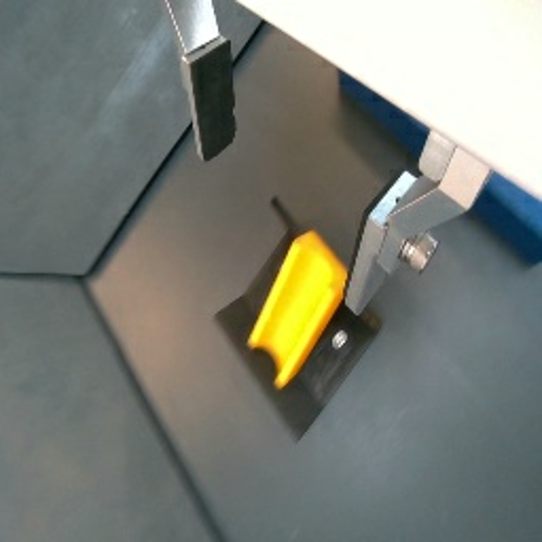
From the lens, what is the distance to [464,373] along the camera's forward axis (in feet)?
0.956

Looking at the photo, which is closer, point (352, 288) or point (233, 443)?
point (352, 288)

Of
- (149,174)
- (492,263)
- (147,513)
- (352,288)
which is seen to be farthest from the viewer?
(149,174)

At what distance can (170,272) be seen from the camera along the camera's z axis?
0.394m

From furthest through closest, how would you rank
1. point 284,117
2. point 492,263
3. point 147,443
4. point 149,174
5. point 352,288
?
point 149,174, point 284,117, point 147,443, point 492,263, point 352,288

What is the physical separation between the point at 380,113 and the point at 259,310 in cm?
19.3

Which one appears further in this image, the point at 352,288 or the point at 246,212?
the point at 246,212

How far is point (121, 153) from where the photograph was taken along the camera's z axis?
39.5 cm

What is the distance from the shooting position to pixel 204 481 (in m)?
0.347

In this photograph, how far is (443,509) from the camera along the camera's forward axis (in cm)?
28.2

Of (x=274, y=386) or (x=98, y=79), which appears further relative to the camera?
(x=98, y=79)

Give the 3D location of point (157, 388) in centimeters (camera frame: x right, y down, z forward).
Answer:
(-12.3, 10.1, 37.8)

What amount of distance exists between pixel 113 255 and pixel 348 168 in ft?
0.982

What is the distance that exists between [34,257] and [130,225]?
0.116 m

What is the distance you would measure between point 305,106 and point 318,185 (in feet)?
0.239

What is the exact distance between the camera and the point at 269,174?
14.72 inches

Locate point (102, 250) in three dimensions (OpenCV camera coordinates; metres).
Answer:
(-0.211, -0.020, 0.428)

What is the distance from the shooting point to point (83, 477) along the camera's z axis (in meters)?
0.320

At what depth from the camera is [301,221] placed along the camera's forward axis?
1.167 feet

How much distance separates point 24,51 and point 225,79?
339 mm

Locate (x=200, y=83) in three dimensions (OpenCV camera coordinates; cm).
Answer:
(-2.7, -5.9, 13.7)

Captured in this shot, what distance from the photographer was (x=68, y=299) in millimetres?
410

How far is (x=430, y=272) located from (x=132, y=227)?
346 millimetres
